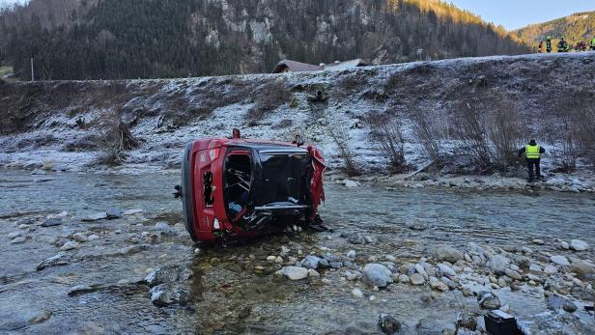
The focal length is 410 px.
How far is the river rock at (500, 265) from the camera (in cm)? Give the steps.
Endpoints: (488, 264), (510, 264)
Real size ≈ 27.3 cm
Size in the image = 510 - 488 = 22 px
Depth = focal length × real size / size in the image = 410 × 27.3 / 22 = 508.8 cm
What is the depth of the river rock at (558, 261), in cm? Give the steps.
Endpoints: (549, 257), (569, 263)
Real size ≈ 27.3 cm
Size in the image = √((569 - 549)² + (263 - 257)²) = 21 px
Depth = focal length × real size / size in the image = 410 × 27.3 / 21 = 533.0 cm
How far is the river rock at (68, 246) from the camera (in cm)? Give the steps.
Endpoints: (60, 247), (78, 243)
Real size ≈ 28.7 cm
Size in the image = √((78 - 60)² + (247 - 243)²) = 18 px
Depth = focal length × real size / size in the image = 410 × 28.7 / 18 = 653.7 cm
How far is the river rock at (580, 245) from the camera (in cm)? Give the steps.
Endpoints: (569, 243), (589, 247)
Real size ≈ 30.5 cm
Size in the image = √((589 - 569)² + (247 - 243)²) = 20 px
Depth = focal length × real size / size in the image = 410 × 30.5 / 20 = 625.2 cm
